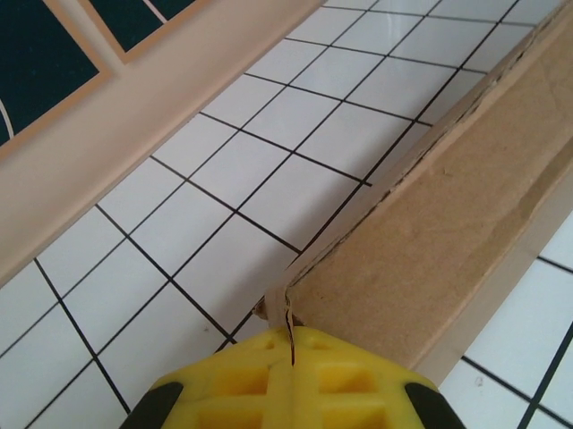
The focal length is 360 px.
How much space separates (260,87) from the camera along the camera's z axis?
52.7 cm

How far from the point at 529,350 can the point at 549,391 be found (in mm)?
25

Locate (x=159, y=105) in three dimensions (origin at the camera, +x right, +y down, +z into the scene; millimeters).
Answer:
(-188, -167, 530)

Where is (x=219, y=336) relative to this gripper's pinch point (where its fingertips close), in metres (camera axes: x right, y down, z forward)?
(-0.059, 0.072, 0.219)

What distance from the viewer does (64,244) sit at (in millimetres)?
452

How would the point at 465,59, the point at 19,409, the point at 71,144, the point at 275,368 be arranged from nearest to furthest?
1. the point at 275,368
2. the point at 19,409
3. the point at 465,59
4. the point at 71,144

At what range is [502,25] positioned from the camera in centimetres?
44.2

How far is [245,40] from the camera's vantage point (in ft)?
1.923

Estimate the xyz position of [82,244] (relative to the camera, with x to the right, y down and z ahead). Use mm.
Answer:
(-253, 35, 441)

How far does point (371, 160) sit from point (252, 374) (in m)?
0.335

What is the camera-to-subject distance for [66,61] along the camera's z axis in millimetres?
427

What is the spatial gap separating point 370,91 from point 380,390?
0.435 meters

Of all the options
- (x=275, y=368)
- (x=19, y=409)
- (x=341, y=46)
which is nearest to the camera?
(x=275, y=368)

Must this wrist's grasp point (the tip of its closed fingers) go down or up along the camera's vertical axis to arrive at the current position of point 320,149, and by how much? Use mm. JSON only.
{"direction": "up", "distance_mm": 112}

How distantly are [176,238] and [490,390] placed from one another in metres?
0.320

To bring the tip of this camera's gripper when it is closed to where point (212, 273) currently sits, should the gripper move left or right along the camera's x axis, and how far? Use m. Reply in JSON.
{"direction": "left", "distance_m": 0.074}

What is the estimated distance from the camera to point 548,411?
0.216 metres

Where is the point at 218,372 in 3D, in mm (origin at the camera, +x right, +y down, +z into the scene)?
(-13, 31, 70)

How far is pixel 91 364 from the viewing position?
336mm

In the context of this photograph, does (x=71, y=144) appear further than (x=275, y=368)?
Yes

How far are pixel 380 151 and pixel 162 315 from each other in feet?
0.922

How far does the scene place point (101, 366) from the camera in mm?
332

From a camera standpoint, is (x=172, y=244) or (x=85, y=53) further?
(x=85, y=53)

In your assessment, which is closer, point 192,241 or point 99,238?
point 192,241

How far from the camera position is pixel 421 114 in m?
0.395

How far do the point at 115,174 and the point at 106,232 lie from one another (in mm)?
109

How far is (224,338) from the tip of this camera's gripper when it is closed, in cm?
23.5
